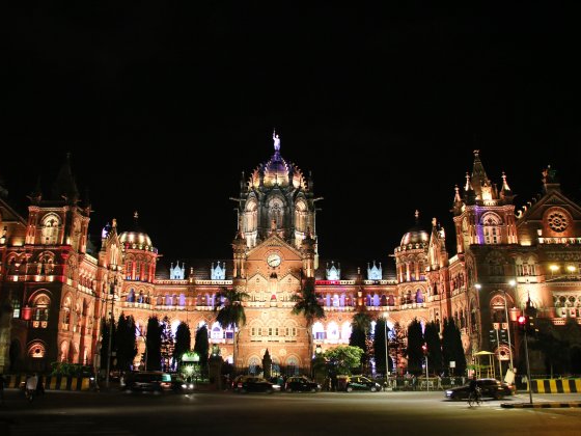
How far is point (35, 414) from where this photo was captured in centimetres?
2556

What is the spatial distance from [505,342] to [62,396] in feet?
171

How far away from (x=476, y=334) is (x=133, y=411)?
55.8 meters

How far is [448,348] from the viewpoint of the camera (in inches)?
2766

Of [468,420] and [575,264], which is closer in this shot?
[468,420]

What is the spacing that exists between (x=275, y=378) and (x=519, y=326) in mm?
28890

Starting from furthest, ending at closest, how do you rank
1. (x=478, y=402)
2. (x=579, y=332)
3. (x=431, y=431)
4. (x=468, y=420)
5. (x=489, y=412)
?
1. (x=579, y=332)
2. (x=478, y=402)
3. (x=489, y=412)
4. (x=468, y=420)
5. (x=431, y=431)

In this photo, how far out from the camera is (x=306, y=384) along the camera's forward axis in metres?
52.1

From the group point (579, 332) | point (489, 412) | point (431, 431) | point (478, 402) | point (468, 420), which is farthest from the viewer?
point (579, 332)

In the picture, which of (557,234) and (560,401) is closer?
(560,401)

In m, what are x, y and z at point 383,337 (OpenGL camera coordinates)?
(12.34, -15.93, -78.24)

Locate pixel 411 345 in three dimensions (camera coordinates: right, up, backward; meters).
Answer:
(15.21, -16.01, -74.18)

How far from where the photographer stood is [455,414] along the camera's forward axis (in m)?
26.6

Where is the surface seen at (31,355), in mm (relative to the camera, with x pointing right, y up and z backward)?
(-32298, -17151, -72398)

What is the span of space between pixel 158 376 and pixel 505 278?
159 feet

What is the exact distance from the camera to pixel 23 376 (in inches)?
2219

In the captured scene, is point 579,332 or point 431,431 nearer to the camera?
point 431,431

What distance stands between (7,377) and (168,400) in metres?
27.7

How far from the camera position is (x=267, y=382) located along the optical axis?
5056 centimetres

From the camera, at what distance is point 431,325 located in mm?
73299

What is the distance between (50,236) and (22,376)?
26.7 metres

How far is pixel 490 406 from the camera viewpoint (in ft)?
108

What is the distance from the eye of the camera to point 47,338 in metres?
72.7
